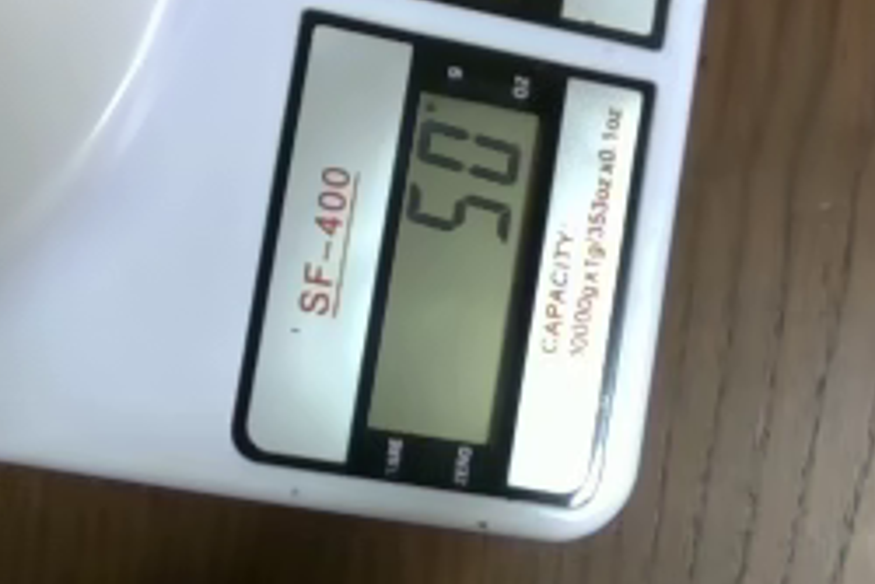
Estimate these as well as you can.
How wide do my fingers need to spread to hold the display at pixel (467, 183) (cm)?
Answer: I'd put it at 1.9 centimetres.
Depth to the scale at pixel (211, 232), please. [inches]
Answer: 6.6 inches.
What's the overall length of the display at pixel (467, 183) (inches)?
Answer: My estimate is 2.0 inches.
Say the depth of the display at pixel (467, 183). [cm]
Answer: The camera is 17.5 centimetres from the display at pixel (467, 183).
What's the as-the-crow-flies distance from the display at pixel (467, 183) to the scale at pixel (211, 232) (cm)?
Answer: About 3.9 centimetres, straight-line.
